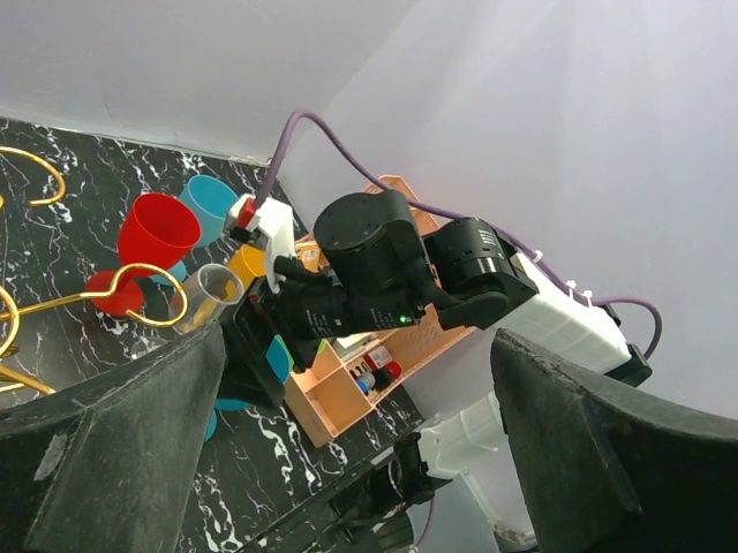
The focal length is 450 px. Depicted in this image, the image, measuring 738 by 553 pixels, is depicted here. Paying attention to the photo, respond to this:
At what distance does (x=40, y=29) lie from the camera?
63.4cm

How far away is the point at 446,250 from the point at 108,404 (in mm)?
305

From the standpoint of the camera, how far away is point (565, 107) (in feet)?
2.555

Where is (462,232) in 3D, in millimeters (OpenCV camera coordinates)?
(82, -38, 363)

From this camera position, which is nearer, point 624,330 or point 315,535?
point 315,535

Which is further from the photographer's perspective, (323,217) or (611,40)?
(611,40)

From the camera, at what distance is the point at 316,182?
1.135 m

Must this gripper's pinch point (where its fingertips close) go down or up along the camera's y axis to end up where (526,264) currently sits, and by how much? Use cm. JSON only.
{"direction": "up", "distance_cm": 3.2}

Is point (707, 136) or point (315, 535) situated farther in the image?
point (707, 136)

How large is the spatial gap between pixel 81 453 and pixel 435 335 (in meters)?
0.845

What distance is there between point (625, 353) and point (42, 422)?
49.0cm

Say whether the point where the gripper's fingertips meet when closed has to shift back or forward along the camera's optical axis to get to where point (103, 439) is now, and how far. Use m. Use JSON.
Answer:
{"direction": "back", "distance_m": 0.068}

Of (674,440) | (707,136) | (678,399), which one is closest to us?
(674,440)

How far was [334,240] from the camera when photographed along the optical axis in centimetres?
31.1

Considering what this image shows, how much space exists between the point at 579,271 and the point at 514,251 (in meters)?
0.475

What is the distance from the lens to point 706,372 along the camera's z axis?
0.699 metres

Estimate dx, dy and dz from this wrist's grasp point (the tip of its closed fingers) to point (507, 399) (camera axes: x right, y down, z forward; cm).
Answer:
(4.4, 1.6, -1.9)

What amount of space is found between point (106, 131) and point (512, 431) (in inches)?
35.19

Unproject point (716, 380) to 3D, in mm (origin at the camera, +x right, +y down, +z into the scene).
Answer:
(553, 157, 693)

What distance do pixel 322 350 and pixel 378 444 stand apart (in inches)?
8.36

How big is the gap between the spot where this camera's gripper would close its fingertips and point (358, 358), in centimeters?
76.6

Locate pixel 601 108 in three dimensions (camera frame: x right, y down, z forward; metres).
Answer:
(0.401, -0.285, 0.747)

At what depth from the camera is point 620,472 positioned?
7.3 cm

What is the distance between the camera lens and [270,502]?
0.595 meters

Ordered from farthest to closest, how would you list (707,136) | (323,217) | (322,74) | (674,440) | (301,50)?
1. (322,74)
2. (301,50)
3. (707,136)
4. (323,217)
5. (674,440)

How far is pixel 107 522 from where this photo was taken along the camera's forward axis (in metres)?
0.083

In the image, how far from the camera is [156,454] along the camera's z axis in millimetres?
101
